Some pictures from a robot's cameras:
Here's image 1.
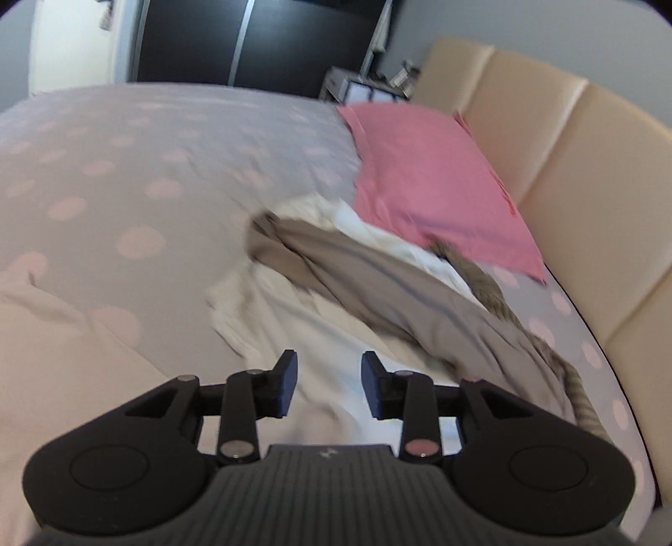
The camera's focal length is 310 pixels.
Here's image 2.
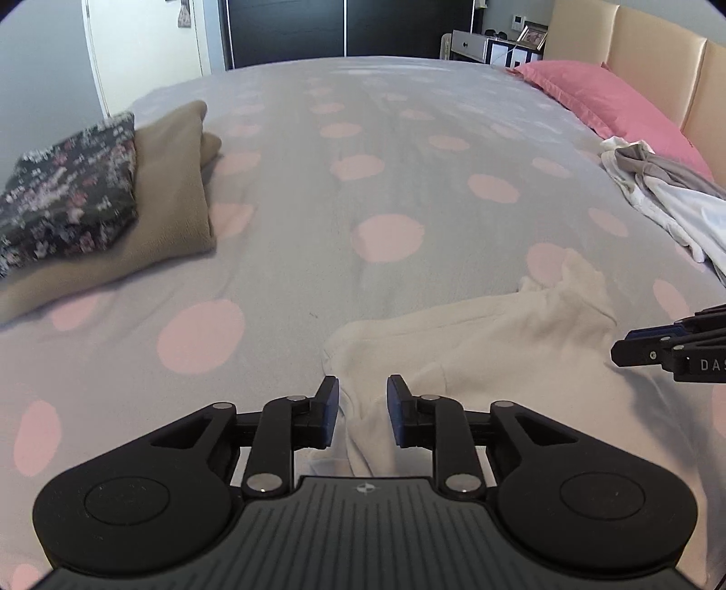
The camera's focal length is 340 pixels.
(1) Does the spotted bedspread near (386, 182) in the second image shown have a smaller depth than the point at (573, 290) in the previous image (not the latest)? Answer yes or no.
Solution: Yes
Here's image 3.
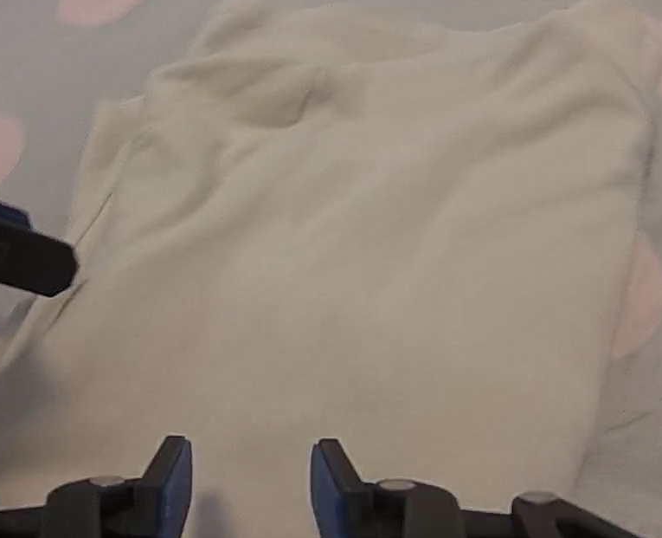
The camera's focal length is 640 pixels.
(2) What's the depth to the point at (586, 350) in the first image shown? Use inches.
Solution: 20.0 inches
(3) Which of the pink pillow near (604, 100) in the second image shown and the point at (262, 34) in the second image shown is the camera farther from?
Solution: The point at (262, 34) in the second image shown
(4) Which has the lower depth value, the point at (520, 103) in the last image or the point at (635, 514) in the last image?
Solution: The point at (635, 514) in the last image
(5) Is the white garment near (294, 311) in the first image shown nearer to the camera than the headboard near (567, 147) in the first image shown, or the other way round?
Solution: The white garment
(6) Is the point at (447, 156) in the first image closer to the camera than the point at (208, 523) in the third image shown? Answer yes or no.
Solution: No
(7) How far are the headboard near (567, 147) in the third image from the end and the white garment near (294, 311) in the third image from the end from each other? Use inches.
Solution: 33.5 inches
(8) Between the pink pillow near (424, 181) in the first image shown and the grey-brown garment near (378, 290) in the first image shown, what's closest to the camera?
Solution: The grey-brown garment
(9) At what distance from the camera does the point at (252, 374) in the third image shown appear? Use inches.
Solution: 9.0 inches
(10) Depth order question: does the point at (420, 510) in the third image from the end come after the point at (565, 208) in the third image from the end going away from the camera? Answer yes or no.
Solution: No
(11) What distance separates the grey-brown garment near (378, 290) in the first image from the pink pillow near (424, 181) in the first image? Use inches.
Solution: 16.0 inches
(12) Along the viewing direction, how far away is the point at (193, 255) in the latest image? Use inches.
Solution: 10.0 inches
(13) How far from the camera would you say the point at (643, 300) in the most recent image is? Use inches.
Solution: 9.6 inches
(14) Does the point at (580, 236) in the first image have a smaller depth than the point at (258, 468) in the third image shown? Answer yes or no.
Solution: No
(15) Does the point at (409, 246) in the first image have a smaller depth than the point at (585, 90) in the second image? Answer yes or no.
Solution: Yes
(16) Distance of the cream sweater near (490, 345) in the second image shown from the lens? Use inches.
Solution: 7.9 inches
